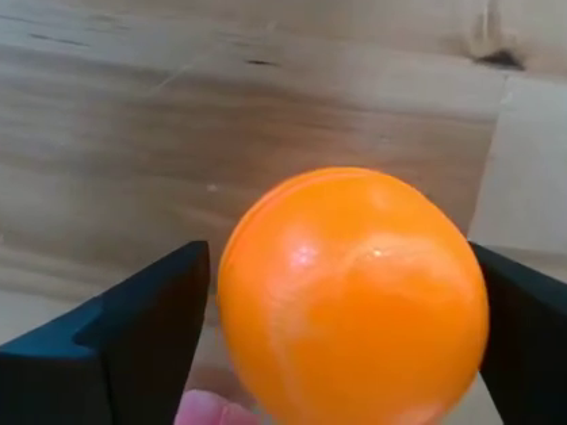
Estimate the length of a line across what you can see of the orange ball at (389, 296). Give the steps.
True size: about 4.8 cm
Edges: (218, 296), (485, 296)
Apparent size = 485 - 218 = 267 px
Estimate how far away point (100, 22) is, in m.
0.101
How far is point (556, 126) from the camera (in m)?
0.111
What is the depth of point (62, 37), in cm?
10.1
